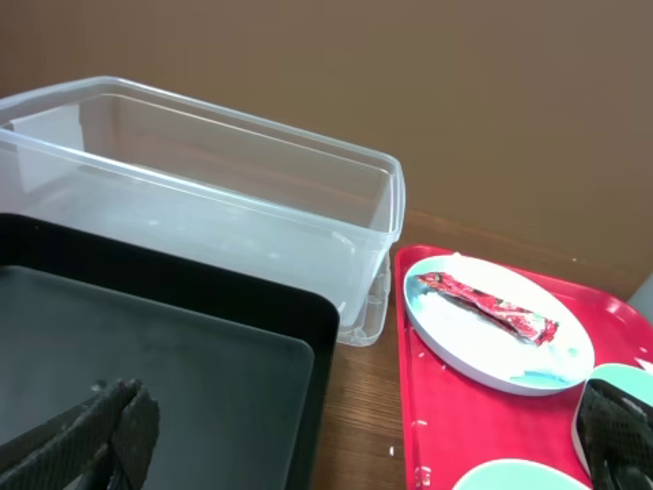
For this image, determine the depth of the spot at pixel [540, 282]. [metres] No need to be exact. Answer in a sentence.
Its depth is about 0.50 meters.
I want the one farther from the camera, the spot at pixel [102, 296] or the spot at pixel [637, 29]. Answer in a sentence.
The farther one is the spot at pixel [637, 29].
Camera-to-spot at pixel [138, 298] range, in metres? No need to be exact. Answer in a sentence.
It's about 0.35 meters away.
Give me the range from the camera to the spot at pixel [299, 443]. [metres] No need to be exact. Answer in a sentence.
It's roughly 0.26 meters from the lens.
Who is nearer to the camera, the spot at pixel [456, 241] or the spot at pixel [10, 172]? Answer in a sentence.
The spot at pixel [10, 172] is closer.
